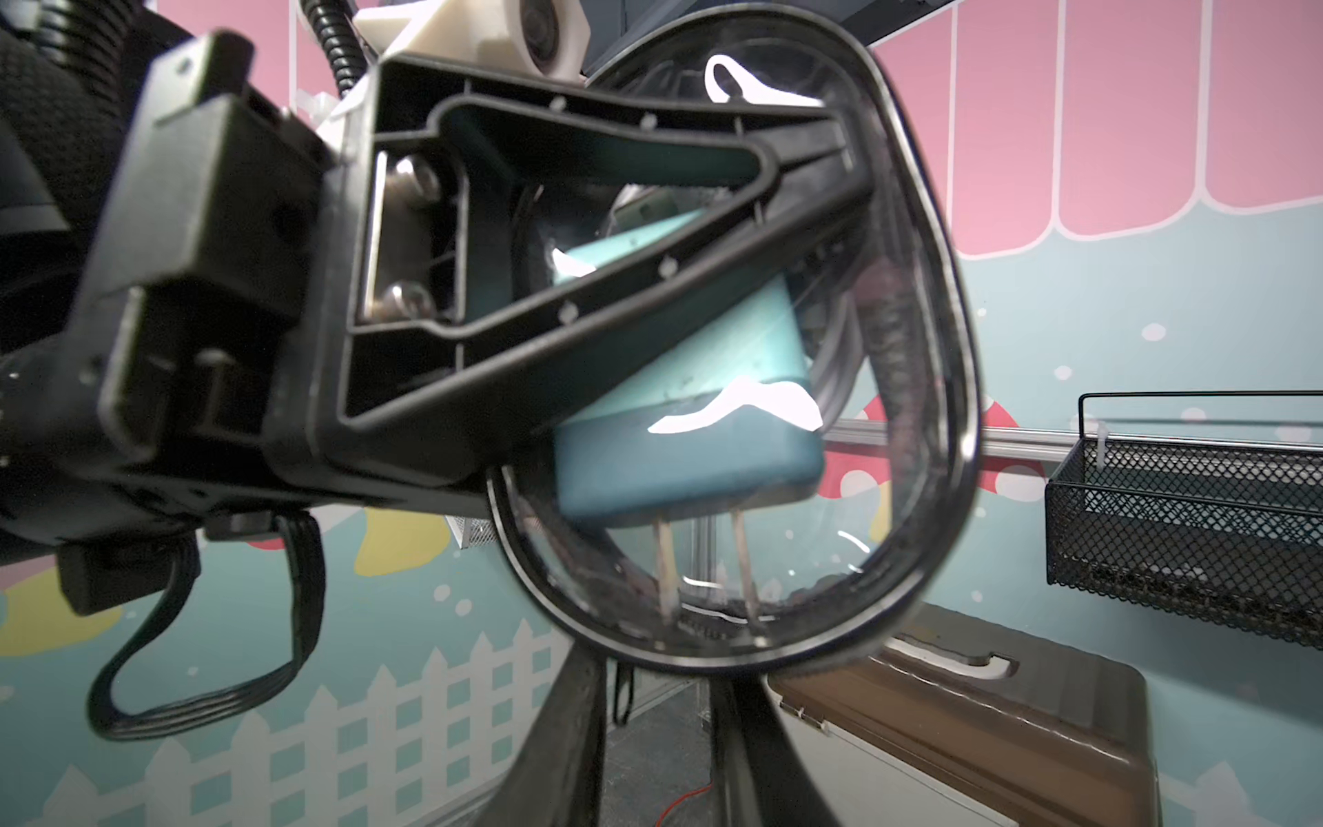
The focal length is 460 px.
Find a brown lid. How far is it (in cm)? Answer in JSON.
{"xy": [1017, 716], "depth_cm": 39.6}
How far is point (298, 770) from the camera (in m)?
0.52
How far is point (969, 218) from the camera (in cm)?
57.7
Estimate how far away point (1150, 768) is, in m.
0.34
